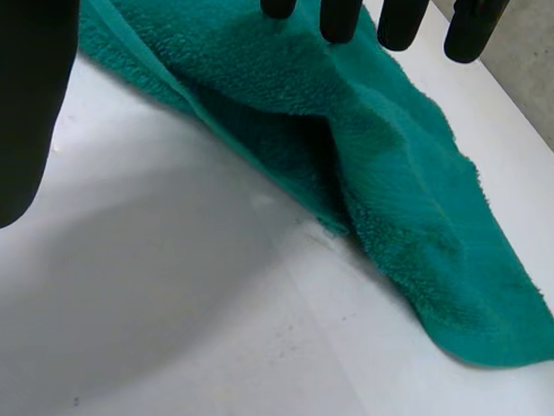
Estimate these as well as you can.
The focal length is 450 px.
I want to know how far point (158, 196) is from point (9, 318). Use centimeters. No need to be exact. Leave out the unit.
7
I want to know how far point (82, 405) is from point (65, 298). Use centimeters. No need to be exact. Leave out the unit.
3
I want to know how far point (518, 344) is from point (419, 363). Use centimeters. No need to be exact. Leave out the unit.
8
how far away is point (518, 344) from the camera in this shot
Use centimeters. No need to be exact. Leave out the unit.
26
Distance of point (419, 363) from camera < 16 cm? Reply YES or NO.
NO
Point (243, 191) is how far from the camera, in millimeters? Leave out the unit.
212
